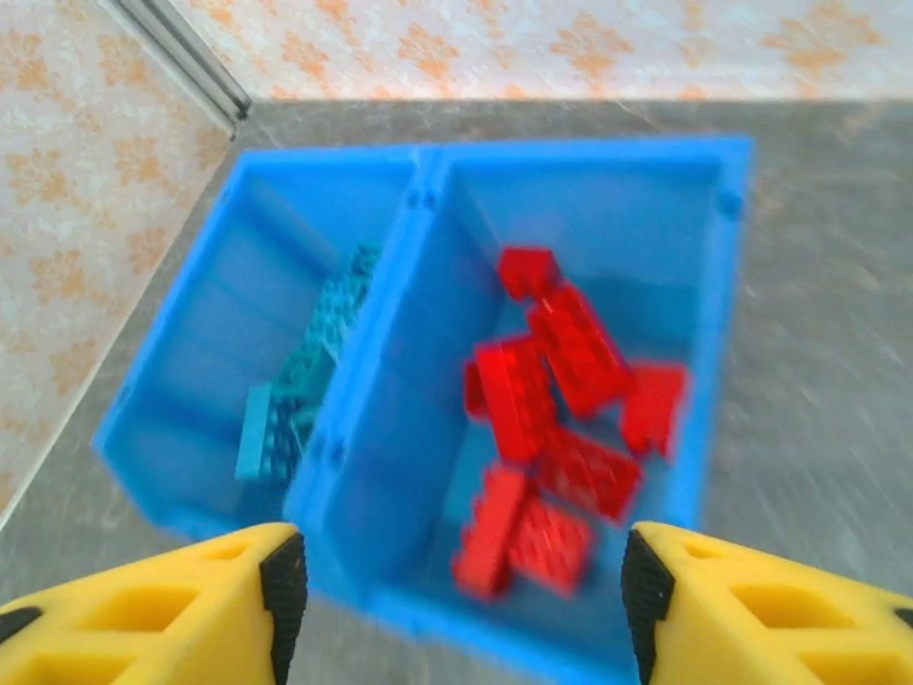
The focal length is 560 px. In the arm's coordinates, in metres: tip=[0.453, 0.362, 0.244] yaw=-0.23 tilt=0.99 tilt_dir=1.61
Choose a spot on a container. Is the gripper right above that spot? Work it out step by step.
Container: pixel (638, 217)
Where the gripper would land: (631, 602)
Offset right in the image ≈ 0.036 m
Offset up in the image ≈ 0.176 m
Image right, in the arm's axes = (cos(yaw), sin(yaw)) = (cos(-0.23), sin(-0.23)) = (0.974, -0.228)
Image up, in the arm's axes = (-sin(yaw), cos(yaw)) = (0.228, 0.974)
Move = offset right × image right + offset up × image up = 0.036 × (0.974, -0.228) + 0.176 × (0.228, 0.974) = (0.075, 0.163) m
New position = tip + move = (0.453, 0.362) + (0.075, 0.163) = (0.528, 0.525) m
Length of the move = √(0.075² + 0.163²) = 0.179 m
Lined up (within 0.02 m)? 0.179 ≥ 0.02, so no
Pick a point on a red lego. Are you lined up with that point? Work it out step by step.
Red lego: pixel (588, 364)
Where the gripper would land: (631, 602)
Offset right in the image ≈ -0.001 m
Offset up in the image ≈ 0.110 m
Image right, in the arm's axes = (cos(yaw), sin(yaw)) = (cos(-0.23), sin(-0.23)) = (0.974, -0.228)
Image up, in the arm's axes = (-sin(yaw), cos(yaw)) = (0.228, 0.974)
Move = offset right × image right + offset up × image up = -0.001 × (0.974, -0.228) + 0.110 × (0.228, 0.974) = (0.024, 0.107) m
New position = tip + move = (0.453, 0.362) + (0.024, 0.107) = (0.477, 0.469) m
Length of the move = √(0.024² + 0.107²) = 0.110 m
Lined up (within 0.02 m)? 0.110 ≥ 0.02, so no
